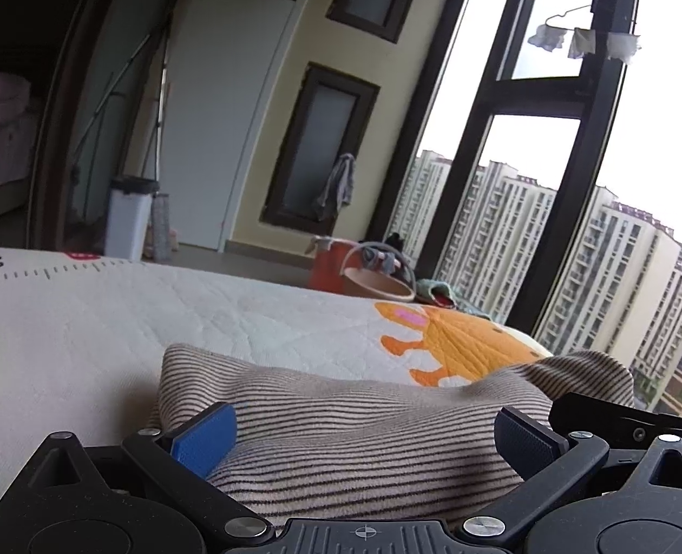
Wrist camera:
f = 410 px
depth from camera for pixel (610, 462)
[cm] Estimated at 7.5 cm.
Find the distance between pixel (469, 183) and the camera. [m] I'd say 1.762 m.
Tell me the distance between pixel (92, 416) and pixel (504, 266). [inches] Roughly 59.4 in in a straight line.
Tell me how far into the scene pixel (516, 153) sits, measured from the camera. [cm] About 150.7 cm from the camera.
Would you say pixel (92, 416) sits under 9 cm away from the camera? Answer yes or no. no
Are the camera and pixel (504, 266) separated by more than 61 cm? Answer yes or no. yes
